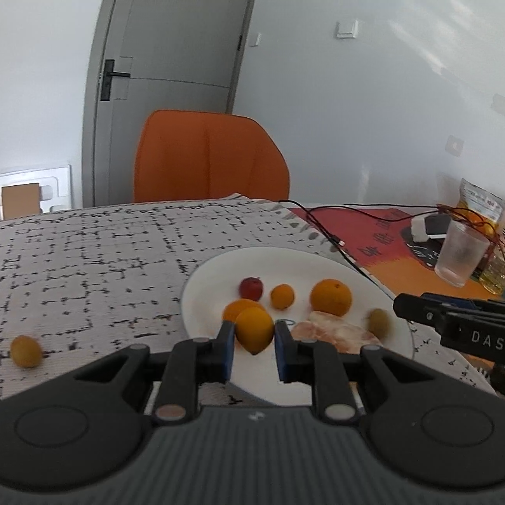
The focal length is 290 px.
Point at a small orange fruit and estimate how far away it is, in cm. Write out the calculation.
Pixel: (331, 297)
Endpoints: (327, 312), (335, 279)
Apparent size = √((335 − 327)² + (312 − 279)²) = 34 px
True size ≈ 3.3 cm
Distance from the camera = focal length × true size ÷ apparent size = 290 × 3.3 ÷ 34 = 28.1 cm
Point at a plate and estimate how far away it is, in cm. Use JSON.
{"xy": [210, 290], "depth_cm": 25.9}
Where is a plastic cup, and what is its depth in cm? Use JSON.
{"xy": [464, 246], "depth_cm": 40.5}
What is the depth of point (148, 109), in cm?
137.3
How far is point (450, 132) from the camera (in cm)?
63.5
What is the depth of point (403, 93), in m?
0.731
